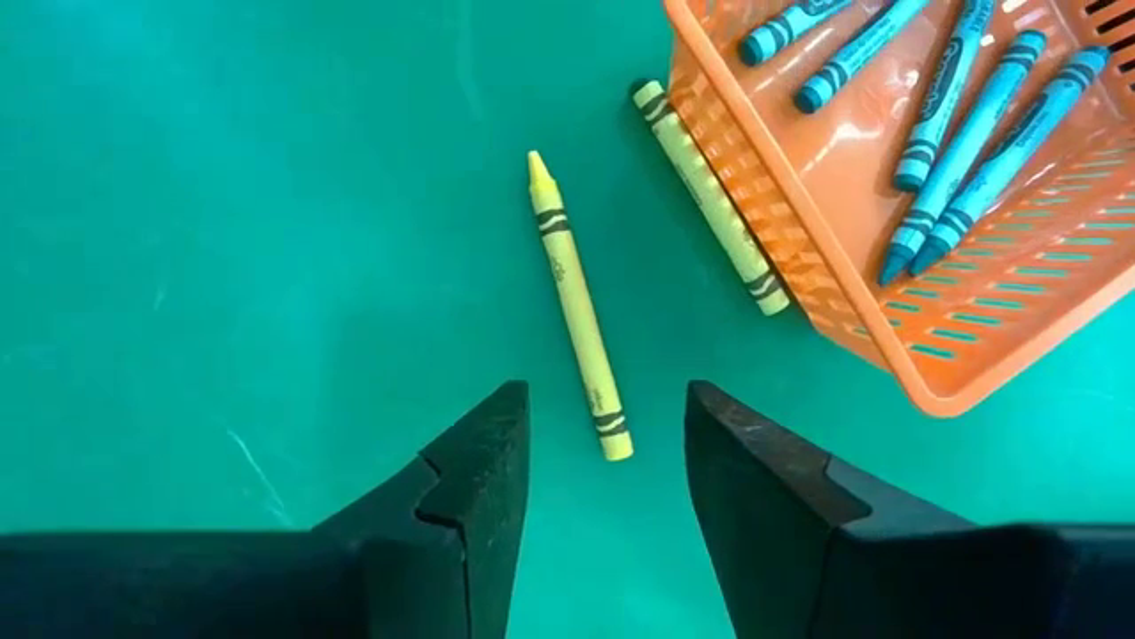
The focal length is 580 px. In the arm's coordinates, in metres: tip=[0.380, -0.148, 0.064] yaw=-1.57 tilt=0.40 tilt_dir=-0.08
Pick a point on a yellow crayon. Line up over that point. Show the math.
Yellow crayon: at (605, 402)
Where the gripper would land: (592, 388)
Error right in the picture ≈ 0.004 m
Error up in the picture ≈ -0.004 m
Picture right, in the arm's axes = (cos(yaw), sin(yaw)) = (cos(-1.57), sin(-1.57)) = (0.001, -1.000)
Picture up, in the arm's axes = (-sin(yaw), cos(yaw)) = (1.000, 0.001)
Move = error right × picture right + error up × picture up = 0.004 × (0.001, -1.000) + (-0.004) × (1.000, 0.001) = (-0.004, -0.004) m
Target = tip + move = (0.380, -0.148) + (-0.004, -0.004) = (0.376, -0.152) m
Distance to move = √((-0.004)² + (-0.004)²) = 0.006 m
Lined up before moving (within 0.02 m)? 0.006 < 0.02, so yes
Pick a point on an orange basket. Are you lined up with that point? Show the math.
Orange basket: at (954, 327)
Where the gripper would land: (592, 388)
Error right in the picture ≈ 0.089 m
Error up in the picture ≈ 0.018 m
Picture right, in the arm's axes = (cos(yaw), sin(yaw)) = (cos(-1.57), sin(-1.57)) = (0.001, -1.000)
Picture up, in the arm's axes = (-sin(yaw), cos(yaw)) = (1.000, 0.001)
Move = error right × picture right + error up × picture up = 0.089 × (0.001, -1.000) + 0.018 × (1.000, 0.001) = (0.018, -0.089) m
Target = tip + move = (0.380, -0.148) + (0.018, -0.089) = (0.398, -0.237) m
Distance to move = √(0.018² + (-0.089)²) = 0.091 m
Lined up (within 0.02 m)? 0.091 ≥ 0.02, so no
